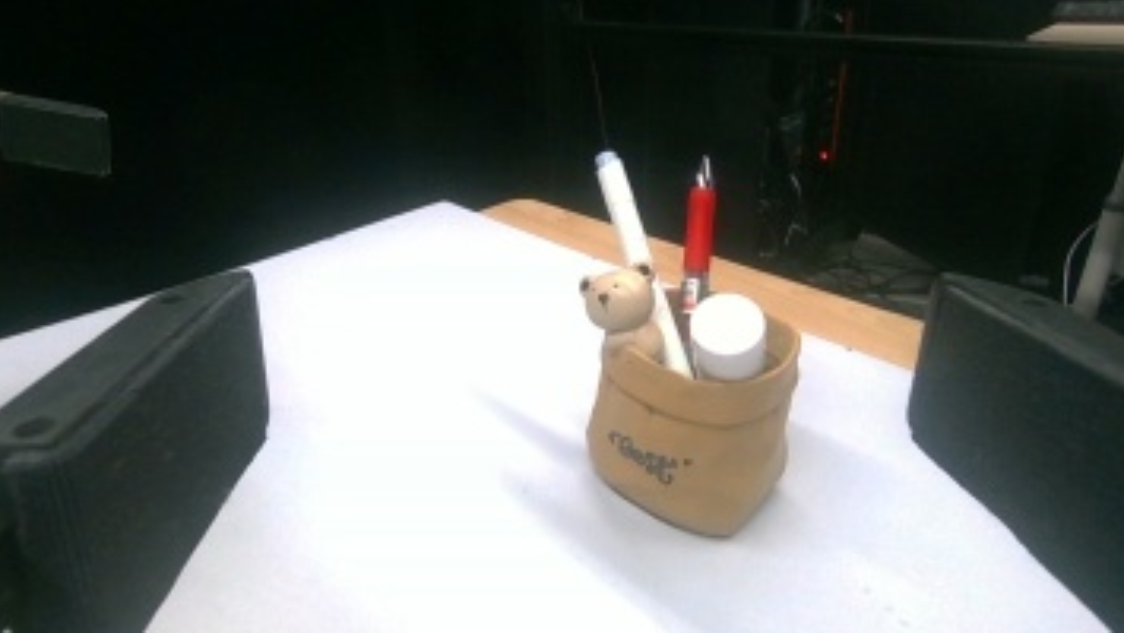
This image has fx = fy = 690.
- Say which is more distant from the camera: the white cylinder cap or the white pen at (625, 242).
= white pen
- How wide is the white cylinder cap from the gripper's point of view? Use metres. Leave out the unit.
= 0.024
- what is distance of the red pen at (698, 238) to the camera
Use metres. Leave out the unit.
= 0.304
